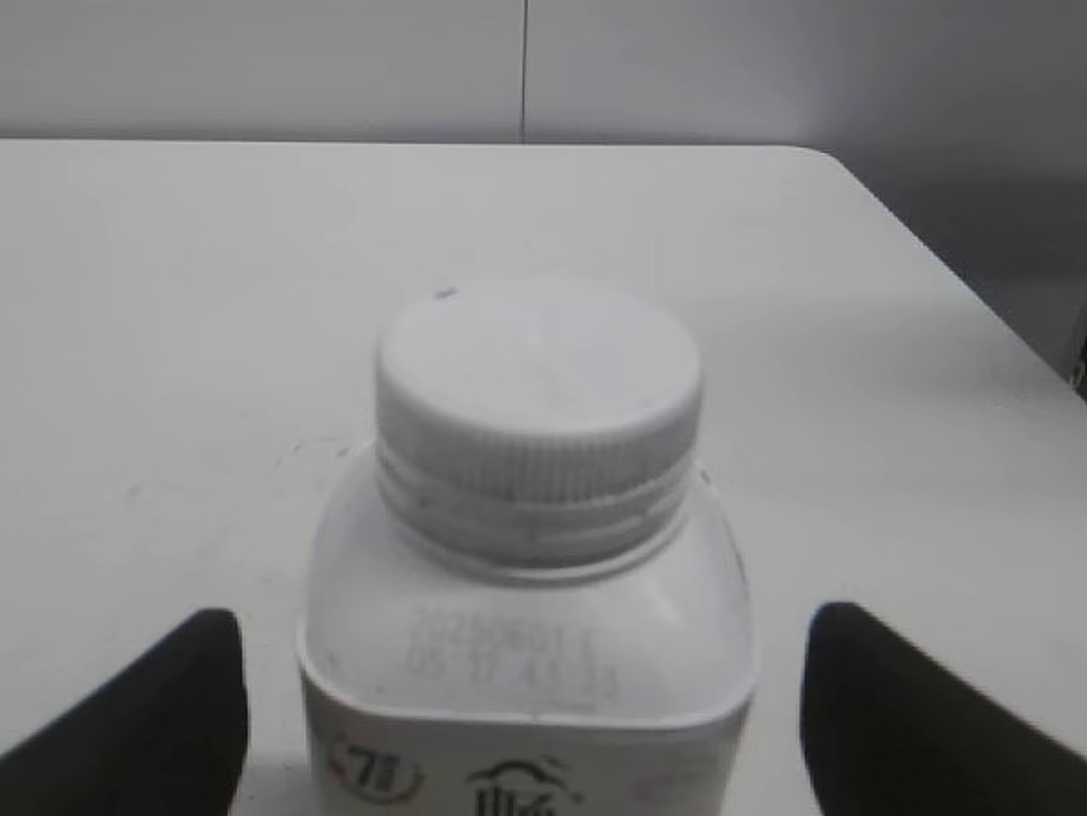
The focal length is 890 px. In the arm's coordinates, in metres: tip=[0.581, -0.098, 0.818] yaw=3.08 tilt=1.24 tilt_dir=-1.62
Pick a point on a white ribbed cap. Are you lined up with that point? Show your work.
White ribbed cap: at (538, 401)
Going straight down, the gripper lands at: (524, 671)
Offset right in the image ≈ 0.002 m
Offset up in the image ≈ 0.005 m
Image right, in the arm's axes = (cos(yaw), sin(yaw)) = (cos(3.08), sin(3.08)) = (-0.998, 0.062)
Image up, in the arm's axes = (-sin(yaw), cos(yaw)) = (-0.062, -0.998)
Move = offset right × image right + offset up × image up = 0.002 × (-0.998, 0.062) + 0.005 × (-0.062, -0.998) = (-0.002, -0.005) m
Target = tip + move = (0.581, -0.098) + (-0.002, -0.005) = (0.579, -0.103) m
Distance to move = √((-0.002)² + (-0.005)²) = 0.005 m
Lined up (within 0.02 m)? 0.005 < 0.02, so yes
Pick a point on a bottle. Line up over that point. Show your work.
Bottle: at (527, 651)
Going straight down, the gripper lands at: (524, 671)
Offset right in the image ≈ 0.001 m
Offset up in the image ≈ -0.010 m, after correcting for the viewing angle (in raw pixels, the point is above the landing spot)
Image right, in the arm's axes = (cos(yaw), sin(yaw)) = (cos(3.08), sin(3.08)) = (-0.998, 0.062)
Image up, in the arm's axes = (-sin(yaw), cos(yaw)) = (-0.062, -0.998)
Move = offset right × image right + offset up × image up = 0.001 × (-0.998, 0.062) + (-0.010) × (-0.062, -0.998) = (0.000, 0.010) m
Target = tip + move = (0.581, -0.098) + (0.000, 0.010) = (0.581, -0.088) m
Distance to move = √(0.000² + 0.010²) = 0.010 m
Lined up before moving (within 0.02 m)? 0.010 < 0.02, so yes
